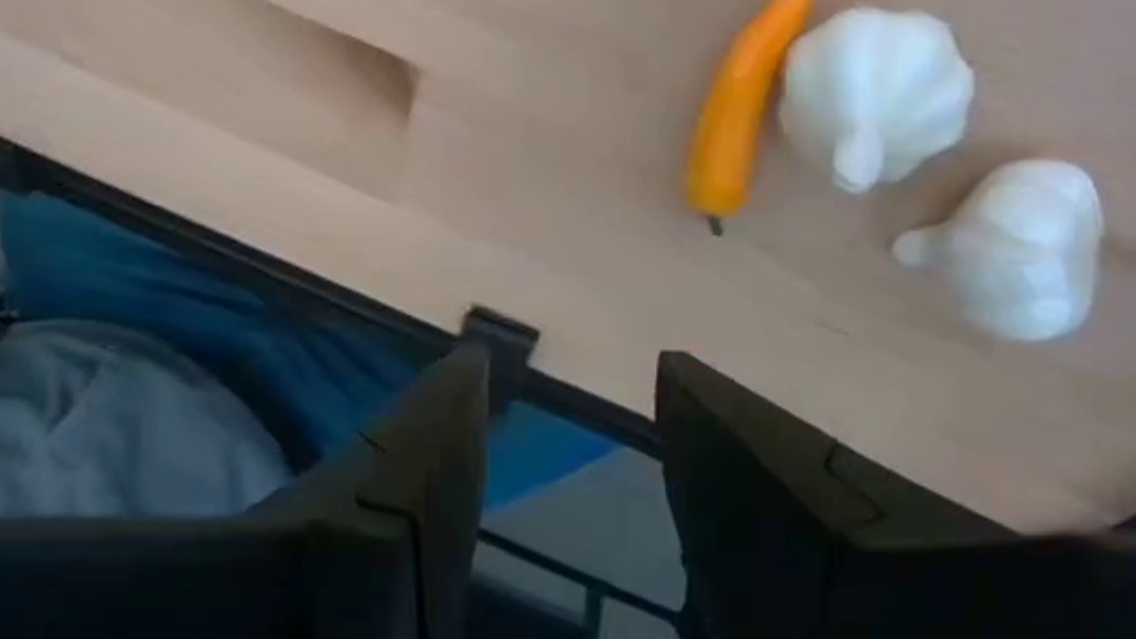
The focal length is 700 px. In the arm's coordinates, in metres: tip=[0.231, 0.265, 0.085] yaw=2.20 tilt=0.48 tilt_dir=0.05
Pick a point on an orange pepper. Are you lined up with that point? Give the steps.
Orange pepper: at (733, 113)
Going straight down, the gripper lands at: (651, 103)
Offset right in the picture ≈ 0.018 m
Offset up in the picture ≈ 0.006 m
Picture right, in the arm's axes = (cos(yaw), sin(yaw)) = (cos(2.20), sin(2.20)) = (-0.589, 0.808)
Picture up, in the arm's axes = (-sin(yaw), cos(yaw)) = (-0.808, -0.589)
Move = offset right * picture right + offset up * picture up = 0.018 * (-0.589, 0.808) + 0.006 * (-0.808, -0.589) = (-0.015, 0.011) m
New position = tip + move = (0.231, 0.265) + (-0.015, 0.011) = (0.216, 0.276) m
Distance to move = sqrt((-0.015)^2 + 0.011^2) = 0.019 m
Lined up (within 0.02 m)? 0.019 < 0.02, so yes
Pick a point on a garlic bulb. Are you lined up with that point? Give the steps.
Garlic bulb: at (877, 78)
Going straight down, the gripper lands at: (651, 103)
Offset right in the picture ≈ 0.041 m
Offset up in the picture ≈ 0.023 m
Picture right, in the arm's axes = (cos(yaw), sin(yaw)) = (cos(2.20), sin(2.20)) = (-0.589, 0.808)
Picture up, in the arm's axes = (-sin(yaw), cos(yaw)) = (-0.808, -0.589)
Move = offset right * picture right + offset up * picture up = 0.041 * (-0.589, 0.808) + 0.023 * (-0.808, -0.589) = (-0.043, 0.020) m
New position = tip + move = (0.231, 0.265) + (-0.043, 0.020) = (0.188, 0.285) m
Distance to move = sqrt((-0.043)^2 + 0.020^2) = 0.047 m
Lined up (within 0.02 m)? 0.047 >= 0.02, so no
